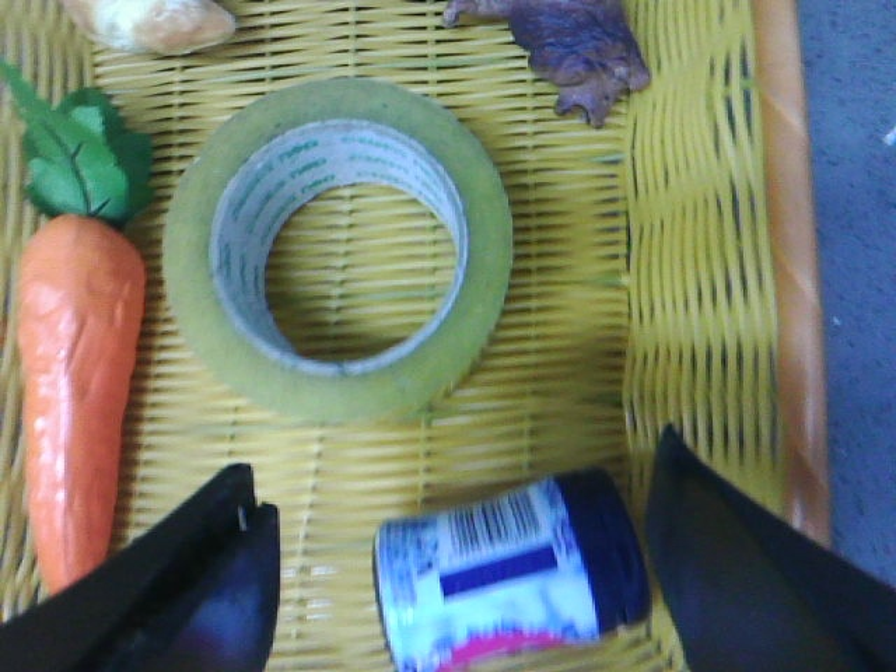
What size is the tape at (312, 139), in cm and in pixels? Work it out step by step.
True size: about 11.0 cm
Edge pixels: (164, 250), (511, 250)
Size in pixels = 511 - 164 = 347 px
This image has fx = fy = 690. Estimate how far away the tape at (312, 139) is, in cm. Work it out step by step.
Distance = focal length * true size / size in pixels = 690 * 11.0 / 347 = 21.9 cm
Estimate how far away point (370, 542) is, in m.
0.253
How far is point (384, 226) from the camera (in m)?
0.272
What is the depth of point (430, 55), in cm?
28.2
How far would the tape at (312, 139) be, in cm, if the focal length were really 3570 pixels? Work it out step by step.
Distance = focal length * true size / size in pixels = 3570 * 11.0 / 347 = 113.2 cm
